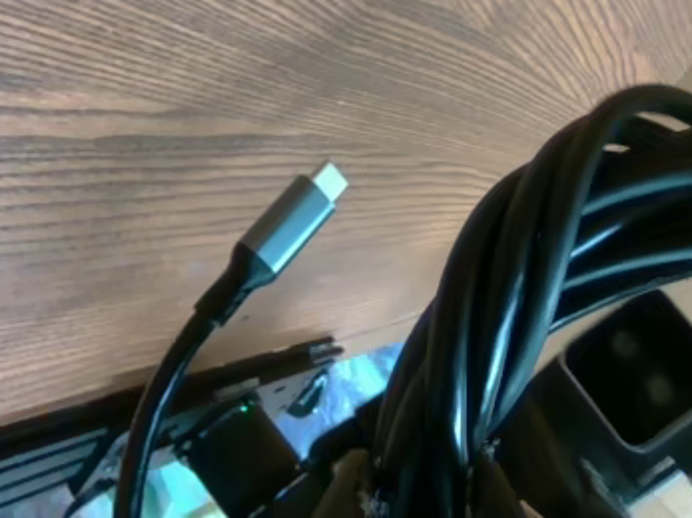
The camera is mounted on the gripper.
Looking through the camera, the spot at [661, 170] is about 9 cm away.
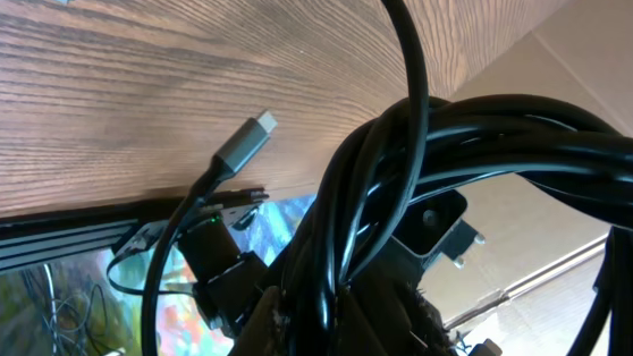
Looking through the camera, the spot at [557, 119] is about 8 cm away.
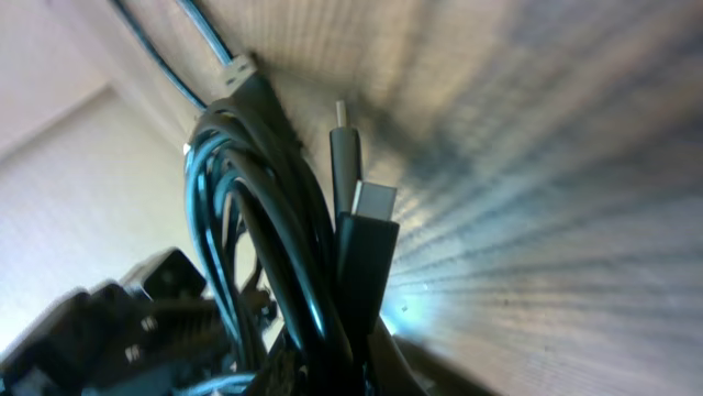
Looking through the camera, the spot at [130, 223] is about 84 cm away.
